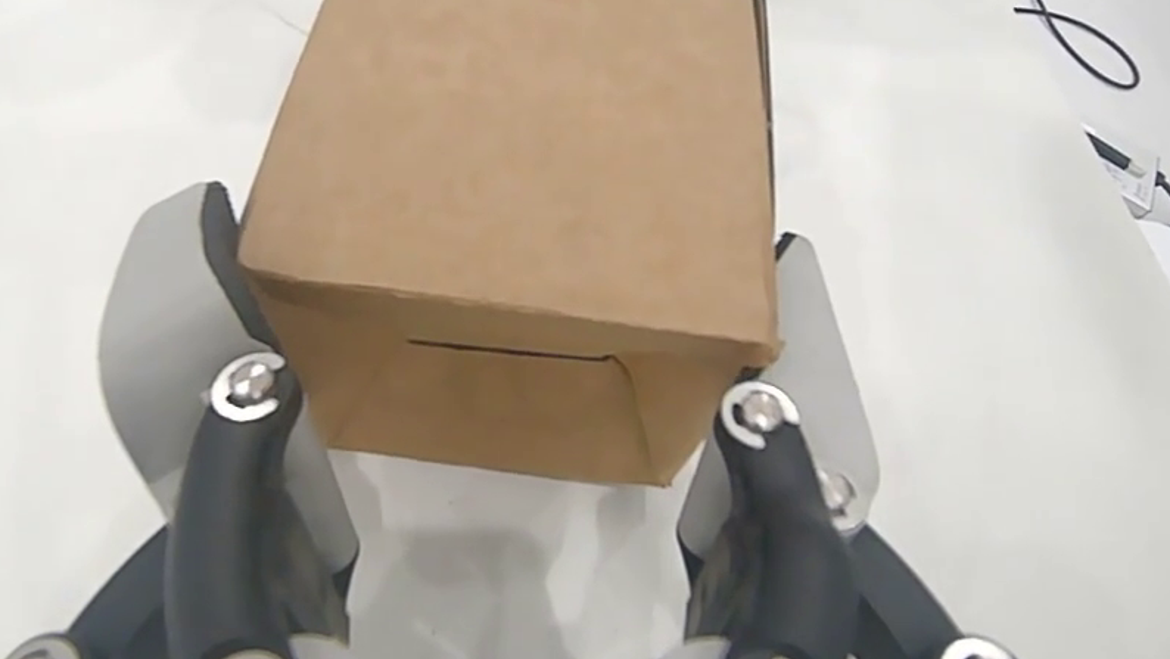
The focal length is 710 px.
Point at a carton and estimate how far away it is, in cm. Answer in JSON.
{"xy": [529, 159], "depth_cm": 10.8}
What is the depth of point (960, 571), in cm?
17.0
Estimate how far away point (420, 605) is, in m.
0.149
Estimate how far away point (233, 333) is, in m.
0.087
